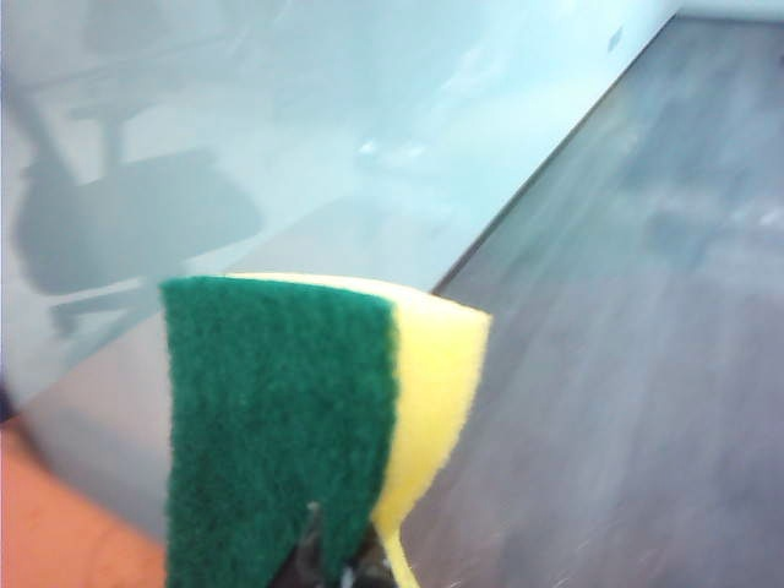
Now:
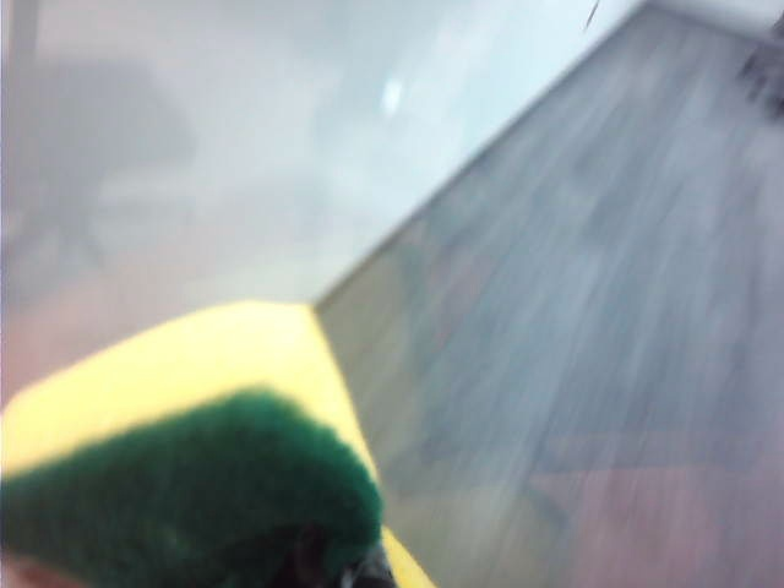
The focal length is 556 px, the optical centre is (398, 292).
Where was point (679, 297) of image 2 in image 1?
[764, 280]
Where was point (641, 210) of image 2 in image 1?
[706, 204]
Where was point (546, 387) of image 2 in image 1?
[636, 388]
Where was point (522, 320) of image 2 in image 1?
[599, 327]
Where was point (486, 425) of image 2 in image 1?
[579, 432]
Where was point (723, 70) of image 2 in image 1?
[767, 60]
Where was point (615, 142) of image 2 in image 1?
[666, 147]
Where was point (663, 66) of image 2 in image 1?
[702, 69]
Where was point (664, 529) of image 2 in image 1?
out of view
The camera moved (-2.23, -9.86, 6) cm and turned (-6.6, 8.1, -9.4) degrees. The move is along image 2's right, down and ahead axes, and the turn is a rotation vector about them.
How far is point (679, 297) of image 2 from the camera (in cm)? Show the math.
In image 1: (764, 280)
Lens distortion: small
Without the rotation = (764, 280) rotated by (6.6, -8.1, 9.4) degrees = (664, 269)
Shift in y = 269 - 297 = -28 px
Pixels from centre = 269 - 292 = -23 px
Depth = (focal length · move down - pixels from centre · move ahead) / shift = (556 · (-9.86) - (-23) · 6) / (-28) = (-5482.16 - (-138)) / (-28) = -5344.16 / (-28) = 190.9 cm
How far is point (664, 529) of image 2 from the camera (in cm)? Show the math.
In image 1: out of view, so can't triangulate
Depth by eye ≈ 125.2 cm
